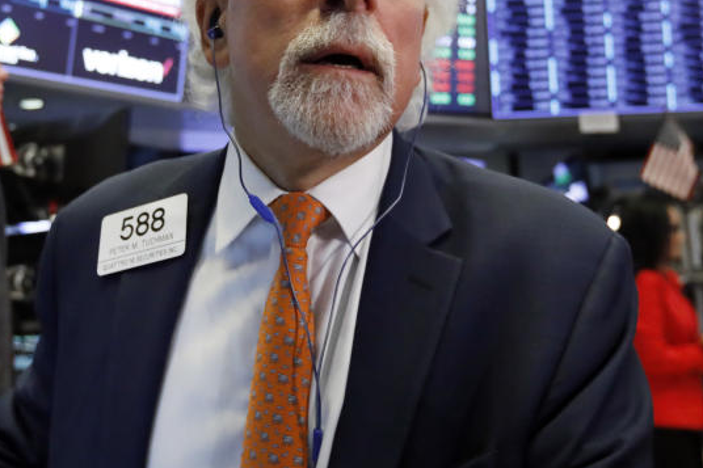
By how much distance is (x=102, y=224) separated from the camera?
4.61 ft

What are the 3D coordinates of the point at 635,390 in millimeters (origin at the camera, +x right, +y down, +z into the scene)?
(321, 177, 1131)

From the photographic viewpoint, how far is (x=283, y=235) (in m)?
1.25

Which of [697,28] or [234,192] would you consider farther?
[697,28]

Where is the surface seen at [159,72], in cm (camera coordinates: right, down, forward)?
(-73, -62, 381)

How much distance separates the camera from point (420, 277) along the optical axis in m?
1.18

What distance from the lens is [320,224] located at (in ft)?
4.23

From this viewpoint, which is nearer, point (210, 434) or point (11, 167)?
point (210, 434)

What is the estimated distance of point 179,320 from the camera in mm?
1280

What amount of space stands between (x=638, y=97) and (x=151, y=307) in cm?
386

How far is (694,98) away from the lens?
4676 mm

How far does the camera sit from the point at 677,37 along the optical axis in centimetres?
465

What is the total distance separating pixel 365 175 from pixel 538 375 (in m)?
0.36

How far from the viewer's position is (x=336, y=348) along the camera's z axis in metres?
1.20

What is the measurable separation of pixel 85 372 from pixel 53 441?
90mm

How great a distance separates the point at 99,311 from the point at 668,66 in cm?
392

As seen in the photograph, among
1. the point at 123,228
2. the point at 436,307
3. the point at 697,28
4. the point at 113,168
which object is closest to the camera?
the point at 436,307

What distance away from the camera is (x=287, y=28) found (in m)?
1.34

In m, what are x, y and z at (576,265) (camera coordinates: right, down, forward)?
(0.27, 0.04, 1.18)

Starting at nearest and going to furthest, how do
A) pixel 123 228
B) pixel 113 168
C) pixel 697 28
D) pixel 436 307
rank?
pixel 436 307
pixel 123 228
pixel 113 168
pixel 697 28

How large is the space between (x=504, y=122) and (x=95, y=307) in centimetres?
360

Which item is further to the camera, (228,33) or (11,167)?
(11,167)

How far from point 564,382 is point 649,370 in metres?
2.68
